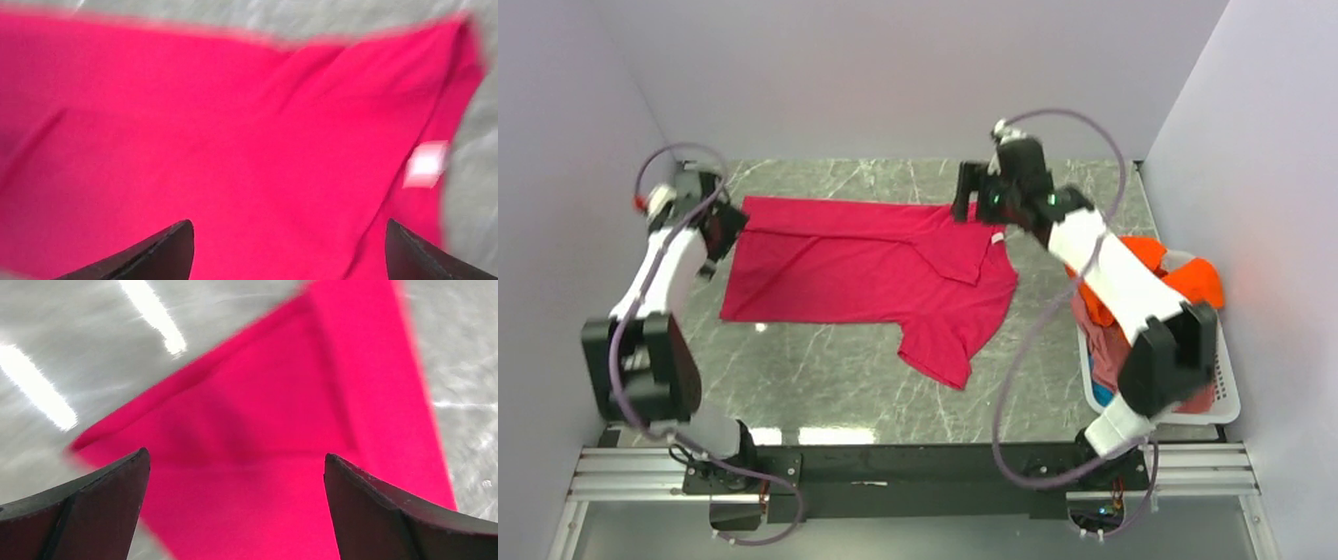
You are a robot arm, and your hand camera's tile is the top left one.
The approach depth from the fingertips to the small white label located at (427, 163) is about 140 millimetres.
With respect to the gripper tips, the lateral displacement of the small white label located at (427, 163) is 113 millimetres right.
